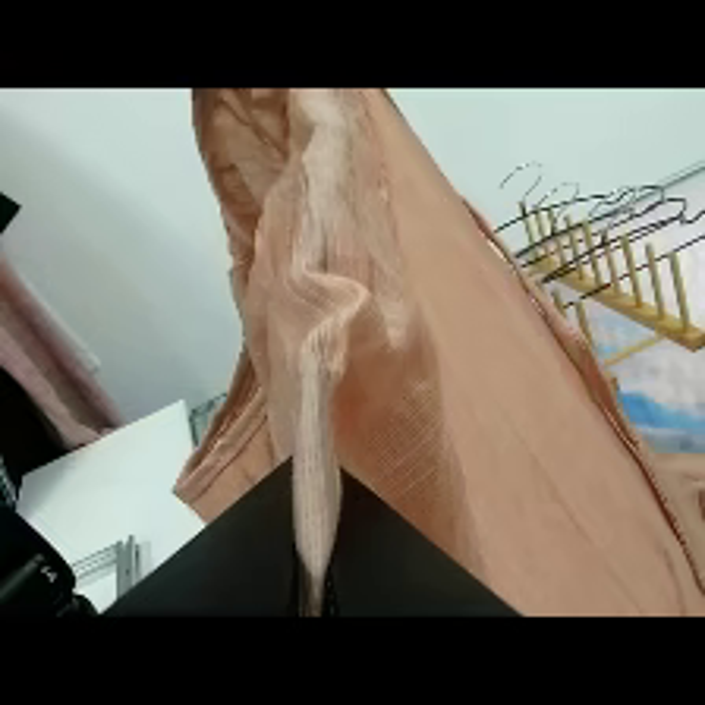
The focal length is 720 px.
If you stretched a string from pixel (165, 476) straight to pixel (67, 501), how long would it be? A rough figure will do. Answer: 16 cm
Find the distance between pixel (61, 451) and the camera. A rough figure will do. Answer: 117 cm
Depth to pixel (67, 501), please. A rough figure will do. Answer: 101 cm
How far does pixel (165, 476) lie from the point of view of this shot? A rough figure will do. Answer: 95 cm
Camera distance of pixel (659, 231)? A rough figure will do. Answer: 97 cm
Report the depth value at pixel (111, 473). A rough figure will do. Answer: 103 cm
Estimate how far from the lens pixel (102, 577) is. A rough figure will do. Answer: 79 cm
